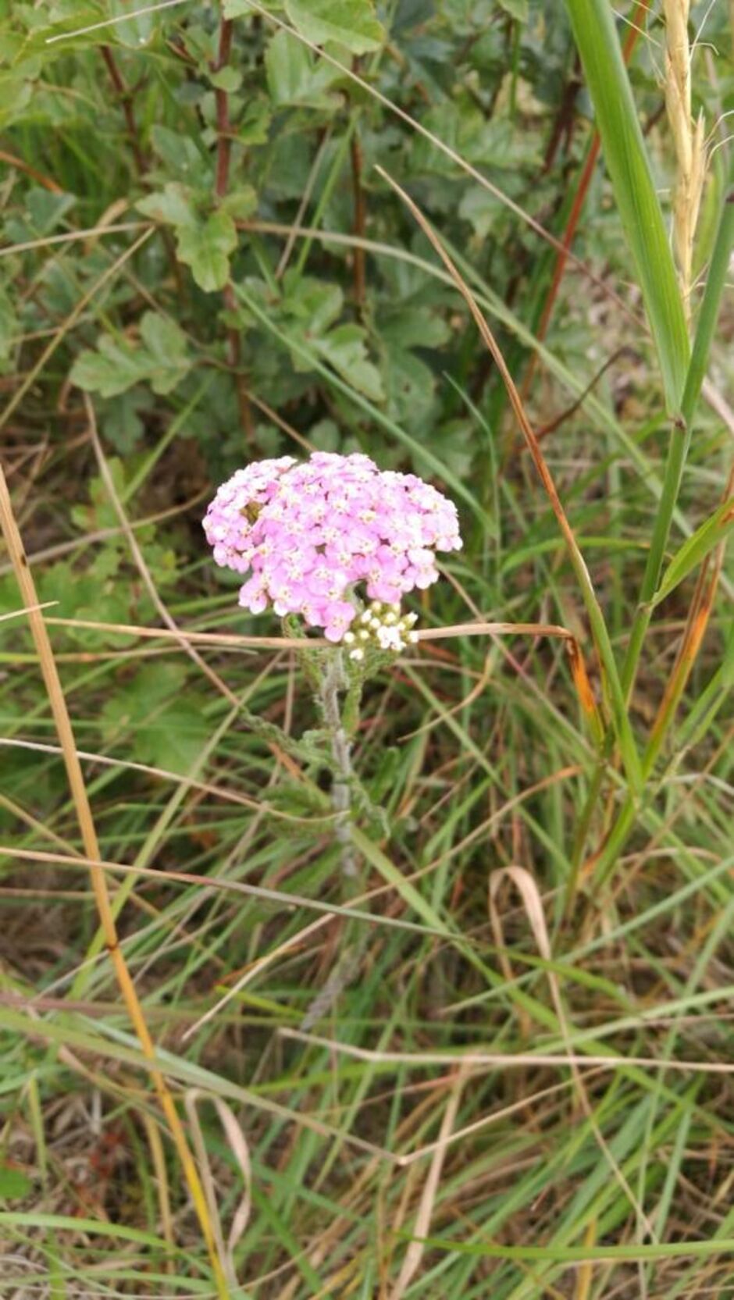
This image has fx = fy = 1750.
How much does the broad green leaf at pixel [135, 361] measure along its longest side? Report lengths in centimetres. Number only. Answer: 4.1
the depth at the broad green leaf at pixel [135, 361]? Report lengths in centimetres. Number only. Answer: 59.6
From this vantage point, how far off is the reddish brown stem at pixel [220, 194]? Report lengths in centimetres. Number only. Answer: 56.1
